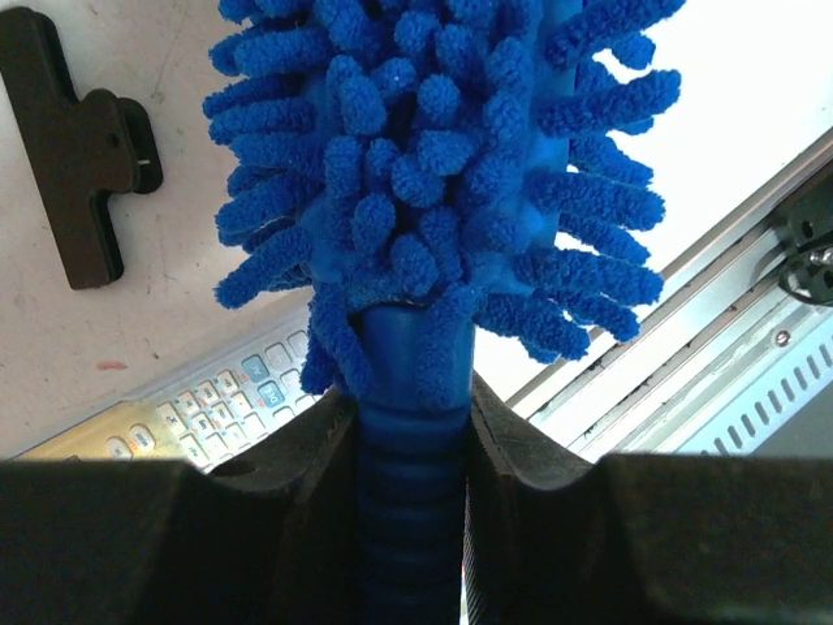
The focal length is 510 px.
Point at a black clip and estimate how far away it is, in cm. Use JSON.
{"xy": [78, 143], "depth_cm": 18.4}
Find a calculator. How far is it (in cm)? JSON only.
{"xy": [221, 402], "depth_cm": 21.3}
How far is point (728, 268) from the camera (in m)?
0.285
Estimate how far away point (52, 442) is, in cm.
20.3
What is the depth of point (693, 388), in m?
0.291
